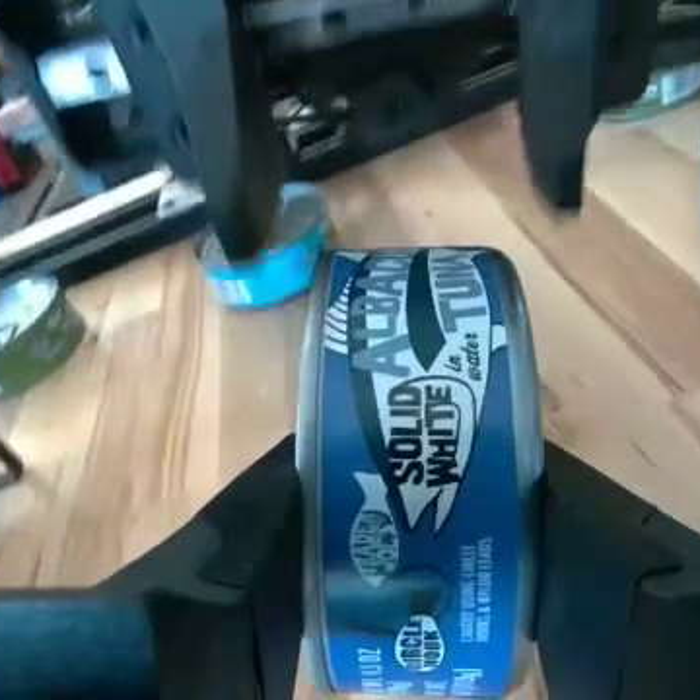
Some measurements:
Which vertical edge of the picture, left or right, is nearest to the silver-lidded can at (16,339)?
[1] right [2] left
[2] left
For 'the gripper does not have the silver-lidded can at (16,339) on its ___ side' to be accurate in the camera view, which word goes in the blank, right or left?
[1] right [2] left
[1] right
